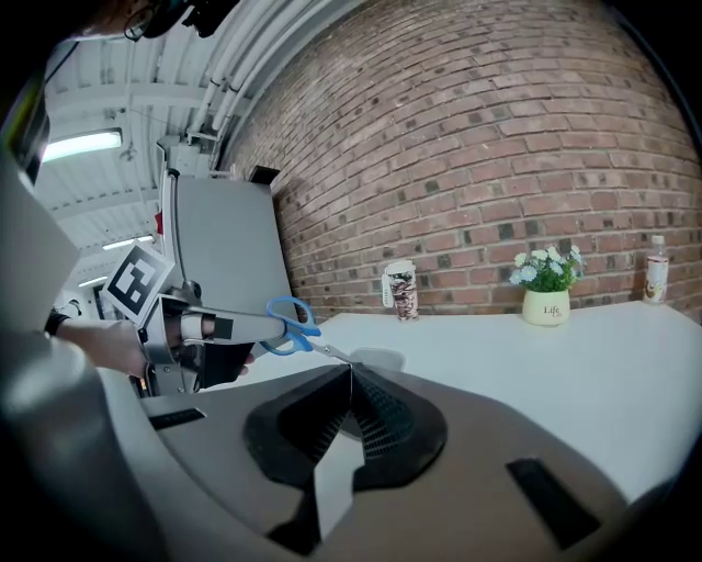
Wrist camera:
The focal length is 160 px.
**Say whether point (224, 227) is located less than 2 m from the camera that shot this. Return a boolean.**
True

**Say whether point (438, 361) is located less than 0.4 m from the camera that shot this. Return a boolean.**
True

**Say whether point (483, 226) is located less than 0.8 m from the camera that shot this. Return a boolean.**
True

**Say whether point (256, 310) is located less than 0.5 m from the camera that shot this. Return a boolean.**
False

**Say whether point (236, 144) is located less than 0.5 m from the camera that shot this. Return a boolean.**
False

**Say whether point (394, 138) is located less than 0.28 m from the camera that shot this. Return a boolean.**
False

